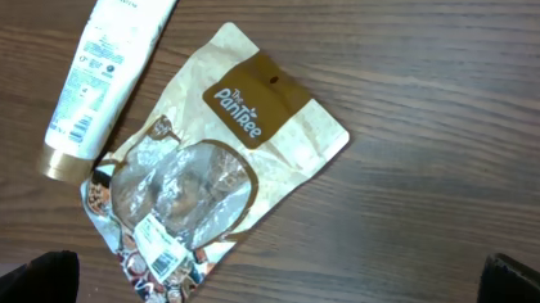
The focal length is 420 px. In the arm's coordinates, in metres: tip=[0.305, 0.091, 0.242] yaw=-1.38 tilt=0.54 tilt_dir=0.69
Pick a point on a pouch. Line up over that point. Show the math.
Pouch: pixel (205, 182)
Spot straight below the gripper: (361, 177)
Offset right in the image: about -0.125 m
Offset up in the image: about -0.006 m
Image right, in the arm's axes = (cos(yaw), sin(yaw)) = (cos(-1.38), sin(-1.38)) = (0.190, -0.982)
Image up, in the arm's axes = (-sin(yaw), cos(yaw)) = (0.982, 0.190)
Move = offset right * image right + offset up * image up = -0.125 * (0.190, -0.982) + (-0.006) * (0.982, 0.190) = (-0.030, 0.122) m
Goal = tip + move = (0.305, 0.091) + (-0.030, 0.122) = (0.275, 0.213) m
Distance to move = sqrt((-0.030)^2 + 0.122^2) = 0.126 m
Lined up before moving (within 0.02 m)? 0.126 >= 0.02, so no
